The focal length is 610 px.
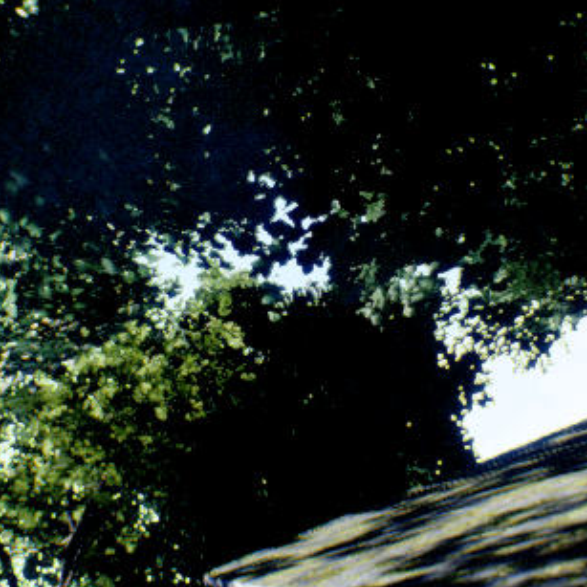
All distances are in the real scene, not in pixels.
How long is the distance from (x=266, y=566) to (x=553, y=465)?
3115mm

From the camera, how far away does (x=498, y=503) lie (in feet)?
18.2

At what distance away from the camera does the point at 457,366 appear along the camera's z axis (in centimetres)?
3742

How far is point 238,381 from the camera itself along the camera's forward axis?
133 ft

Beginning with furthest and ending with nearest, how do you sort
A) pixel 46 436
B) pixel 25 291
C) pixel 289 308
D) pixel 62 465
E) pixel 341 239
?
pixel 289 308, pixel 62 465, pixel 46 436, pixel 25 291, pixel 341 239

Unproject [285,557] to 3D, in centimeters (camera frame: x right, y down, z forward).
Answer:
(-7, 263, 657)

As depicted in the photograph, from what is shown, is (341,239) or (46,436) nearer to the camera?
(341,239)

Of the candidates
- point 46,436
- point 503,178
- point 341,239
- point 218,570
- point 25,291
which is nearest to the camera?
point 503,178

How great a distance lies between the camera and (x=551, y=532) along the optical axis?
4.01 meters

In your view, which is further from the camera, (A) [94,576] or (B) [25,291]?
(A) [94,576]

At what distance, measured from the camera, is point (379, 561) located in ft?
16.1

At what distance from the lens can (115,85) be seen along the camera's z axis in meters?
5.83

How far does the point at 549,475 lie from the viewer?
608 centimetres

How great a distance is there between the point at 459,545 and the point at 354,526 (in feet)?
8.87

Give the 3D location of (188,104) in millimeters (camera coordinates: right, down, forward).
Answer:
(-1768, -3228, 10063)

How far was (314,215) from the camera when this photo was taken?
321 inches

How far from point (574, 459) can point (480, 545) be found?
273 cm

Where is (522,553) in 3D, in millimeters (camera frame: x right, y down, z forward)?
(1360, 1508, 3770)

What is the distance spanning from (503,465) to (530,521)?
139 inches

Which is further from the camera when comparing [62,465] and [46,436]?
[62,465]

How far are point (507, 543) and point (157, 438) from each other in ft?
91.5

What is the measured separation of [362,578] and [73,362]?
11.4 m

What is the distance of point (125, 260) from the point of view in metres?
14.7
